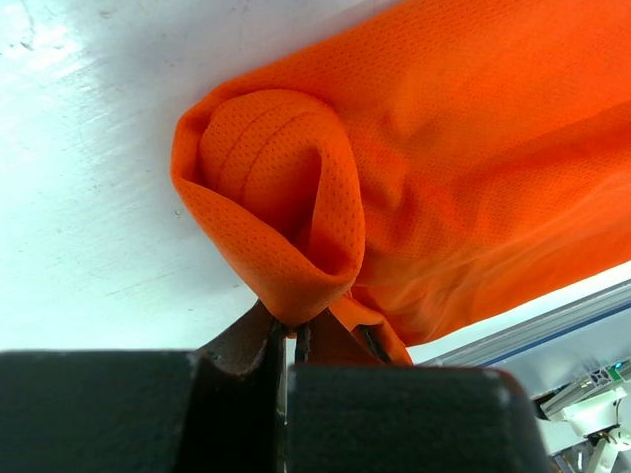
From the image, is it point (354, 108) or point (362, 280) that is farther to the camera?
point (362, 280)

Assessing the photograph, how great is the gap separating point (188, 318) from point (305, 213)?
0.287 feet

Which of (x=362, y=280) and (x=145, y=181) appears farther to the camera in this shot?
(x=362, y=280)

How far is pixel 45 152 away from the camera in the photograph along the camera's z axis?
0.291 ft

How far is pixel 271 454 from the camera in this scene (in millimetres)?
72

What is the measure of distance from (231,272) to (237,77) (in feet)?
0.255

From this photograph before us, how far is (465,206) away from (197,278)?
9.9 cm

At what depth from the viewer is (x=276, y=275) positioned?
9.6 cm

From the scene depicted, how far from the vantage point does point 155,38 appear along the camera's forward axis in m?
0.077

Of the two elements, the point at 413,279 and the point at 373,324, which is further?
the point at 373,324

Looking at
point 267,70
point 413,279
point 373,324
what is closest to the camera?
point 267,70

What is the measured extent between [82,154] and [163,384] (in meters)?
0.080

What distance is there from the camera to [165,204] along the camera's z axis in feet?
0.366

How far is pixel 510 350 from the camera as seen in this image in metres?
0.384

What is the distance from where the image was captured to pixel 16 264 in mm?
112

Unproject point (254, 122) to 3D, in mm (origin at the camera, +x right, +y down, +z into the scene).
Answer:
(-14, -26, 89)

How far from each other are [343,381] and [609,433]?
1.236 meters

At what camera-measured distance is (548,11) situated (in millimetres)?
96

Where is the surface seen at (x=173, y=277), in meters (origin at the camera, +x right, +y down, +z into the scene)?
(-0.050, 0.015, 0.139)

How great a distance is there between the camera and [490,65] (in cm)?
10.4

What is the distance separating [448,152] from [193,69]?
3.14 inches

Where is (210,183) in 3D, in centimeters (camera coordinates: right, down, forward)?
(-2.6, -1.3, 9.7)

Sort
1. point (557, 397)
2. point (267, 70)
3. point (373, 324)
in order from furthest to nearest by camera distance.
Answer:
point (557, 397) → point (373, 324) → point (267, 70)
